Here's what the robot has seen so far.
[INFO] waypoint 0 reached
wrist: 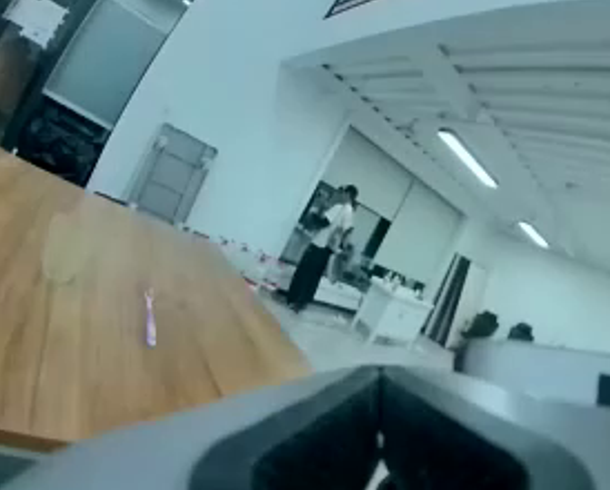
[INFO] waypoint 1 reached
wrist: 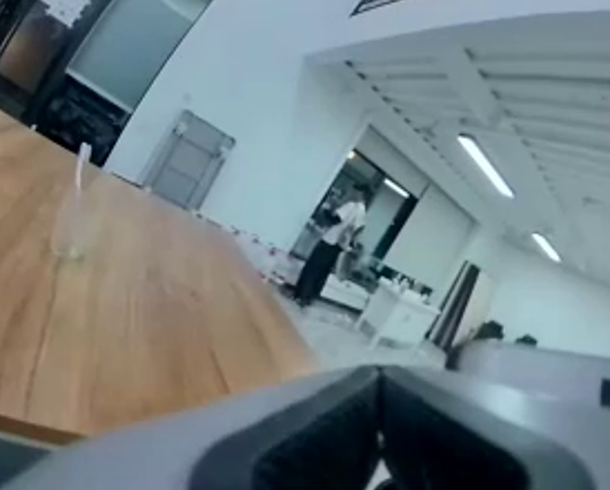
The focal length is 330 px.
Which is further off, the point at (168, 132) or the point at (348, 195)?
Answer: The point at (348, 195).
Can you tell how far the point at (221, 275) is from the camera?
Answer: 2.8 ft.
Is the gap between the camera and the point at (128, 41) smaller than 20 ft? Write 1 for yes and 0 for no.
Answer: 1
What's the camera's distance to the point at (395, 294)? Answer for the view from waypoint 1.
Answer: 13.9 ft.
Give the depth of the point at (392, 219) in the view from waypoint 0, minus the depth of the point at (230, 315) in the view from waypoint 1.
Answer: 14.2 ft.
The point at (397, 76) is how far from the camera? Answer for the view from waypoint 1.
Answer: 10.5 ft.
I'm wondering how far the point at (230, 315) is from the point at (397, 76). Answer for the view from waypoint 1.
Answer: 11.0 ft.
